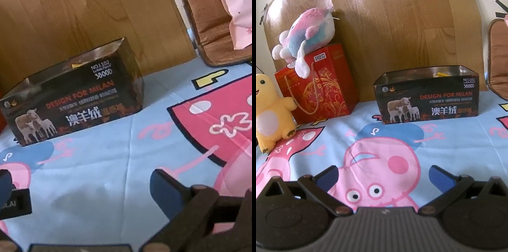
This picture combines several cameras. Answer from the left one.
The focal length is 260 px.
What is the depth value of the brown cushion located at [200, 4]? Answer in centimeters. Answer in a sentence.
Seen from the camera, the brown cushion located at [200, 4] lies at a depth of 40.9 cm.
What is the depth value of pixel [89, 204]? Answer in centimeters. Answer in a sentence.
Seen from the camera, pixel [89, 204] lies at a depth of 21.4 cm.
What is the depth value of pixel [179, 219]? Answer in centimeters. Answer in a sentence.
Seen from the camera, pixel [179, 219] lies at a depth of 7.3 cm.
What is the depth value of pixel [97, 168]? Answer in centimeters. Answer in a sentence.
Seen from the camera, pixel [97, 168] lies at a depth of 25.7 cm.
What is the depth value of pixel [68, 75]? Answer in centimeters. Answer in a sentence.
Seen from the camera, pixel [68, 75] lies at a depth of 31.4 cm.
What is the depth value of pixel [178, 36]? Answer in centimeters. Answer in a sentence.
Seen from the camera, pixel [178, 36] lies at a depth of 45.8 cm.
